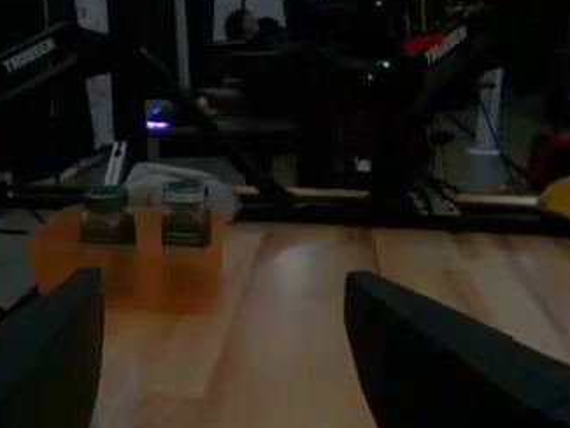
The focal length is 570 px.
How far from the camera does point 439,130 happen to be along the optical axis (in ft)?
2.662

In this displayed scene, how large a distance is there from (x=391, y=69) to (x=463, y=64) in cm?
14.7

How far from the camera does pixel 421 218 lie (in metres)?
0.789

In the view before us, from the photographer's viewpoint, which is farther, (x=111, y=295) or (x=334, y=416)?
(x=111, y=295)

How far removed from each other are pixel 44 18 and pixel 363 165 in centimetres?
319.0

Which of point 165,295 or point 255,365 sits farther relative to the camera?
point 165,295

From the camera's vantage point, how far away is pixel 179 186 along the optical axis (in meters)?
0.560

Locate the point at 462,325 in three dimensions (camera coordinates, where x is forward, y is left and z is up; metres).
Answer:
(0.087, -0.024, -0.016)

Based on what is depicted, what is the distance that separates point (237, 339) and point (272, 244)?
0.751 ft

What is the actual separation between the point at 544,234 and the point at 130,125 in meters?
0.557

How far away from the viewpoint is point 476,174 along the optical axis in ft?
13.721

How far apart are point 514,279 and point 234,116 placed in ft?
2.446

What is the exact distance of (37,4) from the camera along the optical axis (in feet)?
10.768

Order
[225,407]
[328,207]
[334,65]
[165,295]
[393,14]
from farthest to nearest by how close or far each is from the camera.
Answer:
[328,207] > [393,14] > [334,65] > [165,295] > [225,407]

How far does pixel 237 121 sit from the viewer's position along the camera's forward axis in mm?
1213

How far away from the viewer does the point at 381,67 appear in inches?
27.67

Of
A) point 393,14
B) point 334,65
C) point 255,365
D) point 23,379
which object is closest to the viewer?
point 23,379

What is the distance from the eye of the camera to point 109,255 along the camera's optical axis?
0.513m

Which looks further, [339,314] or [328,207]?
[328,207]

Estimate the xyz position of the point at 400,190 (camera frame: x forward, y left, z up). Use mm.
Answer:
(800, -149, 32)

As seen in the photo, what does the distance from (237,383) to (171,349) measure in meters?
0.070

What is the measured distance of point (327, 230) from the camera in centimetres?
76.2

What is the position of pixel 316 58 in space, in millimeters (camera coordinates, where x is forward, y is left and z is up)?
(596, -30, 160)
